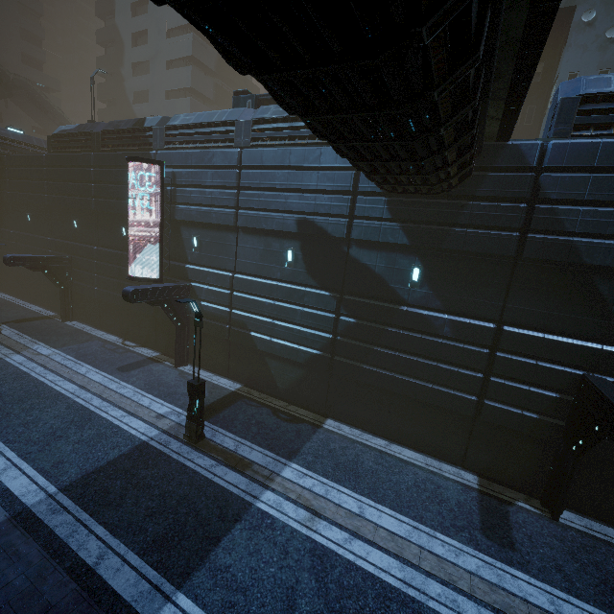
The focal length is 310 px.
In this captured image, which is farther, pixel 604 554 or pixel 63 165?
pixel 63 165

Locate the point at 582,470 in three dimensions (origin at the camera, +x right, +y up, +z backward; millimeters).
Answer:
(9342, -5540, -10398)

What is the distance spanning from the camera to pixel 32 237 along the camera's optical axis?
24625mm

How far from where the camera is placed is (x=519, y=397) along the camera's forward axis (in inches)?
424

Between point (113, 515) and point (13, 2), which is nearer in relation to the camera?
point (113, 515)

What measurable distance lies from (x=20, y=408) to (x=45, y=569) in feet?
26.9

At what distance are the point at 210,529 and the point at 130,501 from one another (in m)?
2.61

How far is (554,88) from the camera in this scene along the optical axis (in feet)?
67.9

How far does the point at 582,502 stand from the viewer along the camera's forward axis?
1052 cm

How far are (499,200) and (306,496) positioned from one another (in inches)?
463

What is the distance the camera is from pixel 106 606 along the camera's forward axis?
257 inches

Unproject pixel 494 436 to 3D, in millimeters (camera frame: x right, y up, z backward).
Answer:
(7021, -4866, -11492)

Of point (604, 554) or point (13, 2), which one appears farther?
point (13, 2)

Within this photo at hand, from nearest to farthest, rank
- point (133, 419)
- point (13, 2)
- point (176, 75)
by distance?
point (133, 419)
point (176, 75)
point (13, 2)

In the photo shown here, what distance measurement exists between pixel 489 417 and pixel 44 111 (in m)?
54.0

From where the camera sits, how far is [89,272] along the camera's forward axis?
21.8 m

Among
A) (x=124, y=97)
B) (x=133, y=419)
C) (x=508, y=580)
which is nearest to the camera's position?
(x=508, y=580)

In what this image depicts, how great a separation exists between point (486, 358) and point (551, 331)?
7.15ft

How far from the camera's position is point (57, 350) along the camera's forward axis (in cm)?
1817

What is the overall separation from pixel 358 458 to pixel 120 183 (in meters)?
20.6

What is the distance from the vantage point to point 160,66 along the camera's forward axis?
114 ft

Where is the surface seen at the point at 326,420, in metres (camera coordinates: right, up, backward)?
(0.92, -5.30, -14.32)

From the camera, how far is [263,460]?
11328mm
